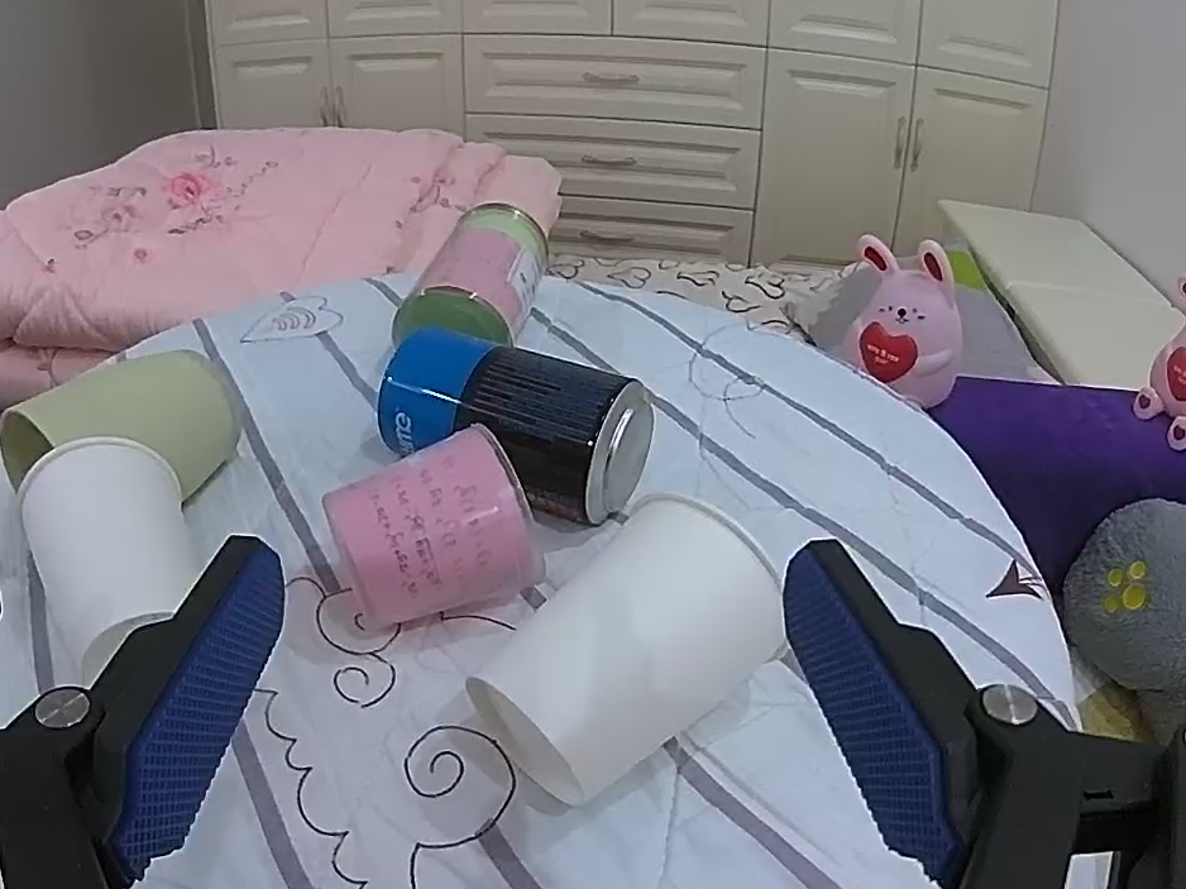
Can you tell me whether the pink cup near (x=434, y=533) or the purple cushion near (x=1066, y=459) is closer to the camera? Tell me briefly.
The nearer one is the pink cup.

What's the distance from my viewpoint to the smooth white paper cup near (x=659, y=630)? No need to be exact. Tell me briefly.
The depth is 22 cm.

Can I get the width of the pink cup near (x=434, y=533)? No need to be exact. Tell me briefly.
Looks like 7 cm.

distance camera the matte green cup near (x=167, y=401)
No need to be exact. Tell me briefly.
Roughly 32 cm from the viewpoint.

